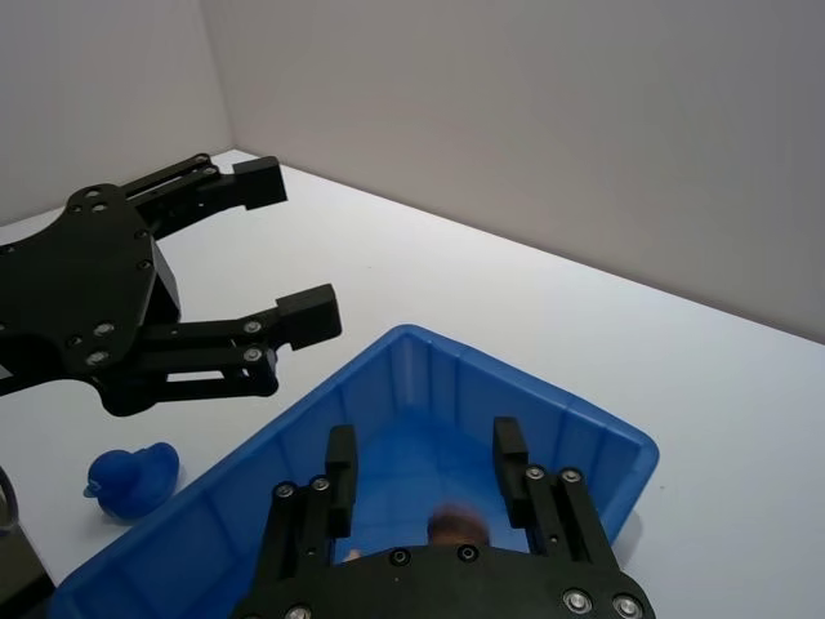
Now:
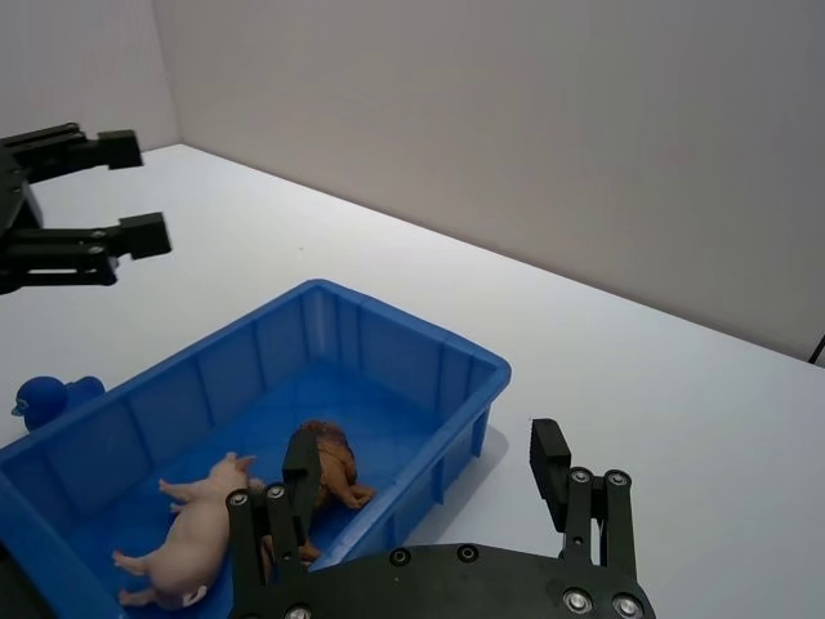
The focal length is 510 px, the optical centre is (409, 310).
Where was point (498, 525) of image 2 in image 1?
out of view
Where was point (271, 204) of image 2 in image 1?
[335, 215]
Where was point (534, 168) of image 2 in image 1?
[640, 171]
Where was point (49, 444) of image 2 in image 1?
[125, 559]
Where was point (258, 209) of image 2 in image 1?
[321, 222]
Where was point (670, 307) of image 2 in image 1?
[811, 332]
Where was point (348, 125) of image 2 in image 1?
[417, 126]
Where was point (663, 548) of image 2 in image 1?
out of view
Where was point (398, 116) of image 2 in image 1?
[475, 115]
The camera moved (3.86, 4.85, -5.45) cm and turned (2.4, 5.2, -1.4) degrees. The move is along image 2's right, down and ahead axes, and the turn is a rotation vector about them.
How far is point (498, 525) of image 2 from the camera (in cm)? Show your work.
Match in image 1: out of view, so can't triangulate
Depth by eye: about 31.1 cm
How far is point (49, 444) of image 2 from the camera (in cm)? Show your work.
Match in image 1: (125, 559)
Lens distortion: small
With the camera's turn undone = (125, 559) rotated by (-2.4, -5.2, 1.4) degrees = (47, 594)
Disparity in y = 594 - 444 = 150 px
Pixels from centre = 594 - 310 = 284 px
Depth = (focal length * move down - pixels from centre * move ahead) / disparity = (510 * 4.85 - 284 * (-5.45)) / 150 = (2473.5 - (-1547.8)) / 150 = 4021.3 / 150 = 26.8 cm
